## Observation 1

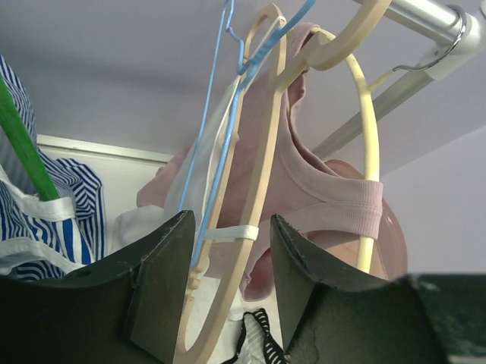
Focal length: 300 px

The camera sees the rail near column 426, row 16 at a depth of 21.3 cm.
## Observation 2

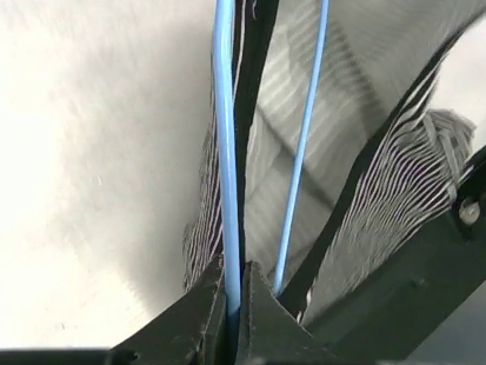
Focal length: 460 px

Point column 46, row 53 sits 36.5 cm from the camera.
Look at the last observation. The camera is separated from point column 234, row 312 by 9.9 cm.
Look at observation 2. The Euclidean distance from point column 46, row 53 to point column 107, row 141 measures 8.0 cm.
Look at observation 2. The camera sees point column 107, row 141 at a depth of 37.7 cm.
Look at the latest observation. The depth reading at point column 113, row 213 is 37.4 cm.
